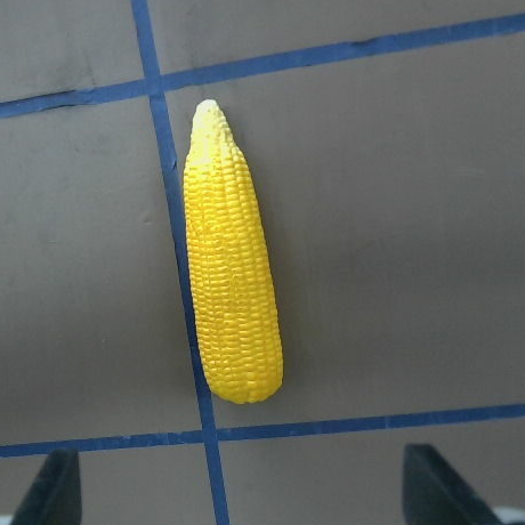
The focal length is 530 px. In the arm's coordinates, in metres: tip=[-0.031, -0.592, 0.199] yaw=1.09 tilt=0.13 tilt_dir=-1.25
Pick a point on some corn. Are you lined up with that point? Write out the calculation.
Corn: pixel (236, 326)
Going straight down, the gripper lands at: (241, 315)
Gap right in the picture ≈ -0.002 m
Gap up in the picture ≈ -0.007 m
Picture right, in the arm's axes = (cos(yaw), sin(yaw)) = (cos(1.09), sin(1.09)) = (0.462, 0.887)
Picture up, in the arm's axes = (-sin(yaw), cos(yaw)) = (-0.887, 0.462)
Move = gap right · picture right + gap up · picture up = -0.002 · (0.462, 0.887) + (-0.007) · (-0.887, 0.462) = (0.005, -0.005) m
Goal = tip + move = (-0.031, -0.592) + (0.005, -0.005) = (-0.026, -0.597) m
Distance to move = √(0.005² + (-0.005)²) = 0.007 m
Lined up (within 0.02 m)? 0.007 < 0.02, so yes
